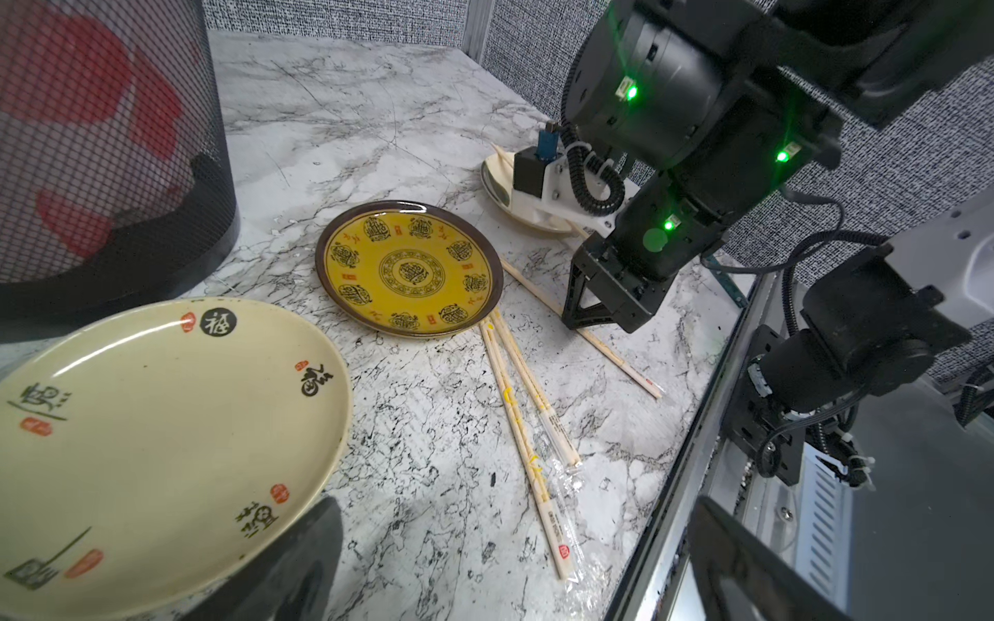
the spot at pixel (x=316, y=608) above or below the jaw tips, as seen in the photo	below
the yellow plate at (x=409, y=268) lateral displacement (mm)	left: 84
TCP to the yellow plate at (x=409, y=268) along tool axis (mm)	219
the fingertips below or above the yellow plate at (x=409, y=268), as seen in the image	below
